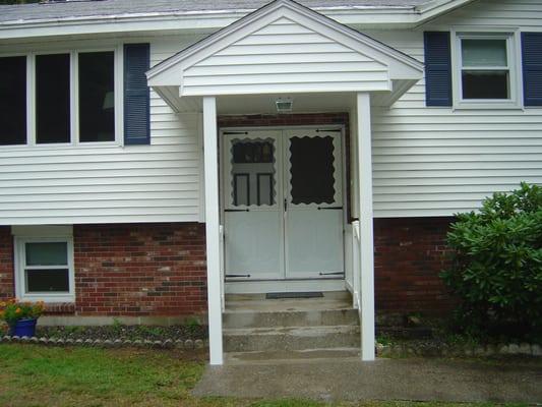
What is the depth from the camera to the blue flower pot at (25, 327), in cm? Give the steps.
Edge pixels: (9, 327), (36, 327)
True span across the view ≈ 34.1 cm
Apparent span = 36 − 9 = 27 px
Focal length ≈ 550 px
Depth = focal length × true span / apparent span = 550 × 34.1 / 27 = 694.6 cm
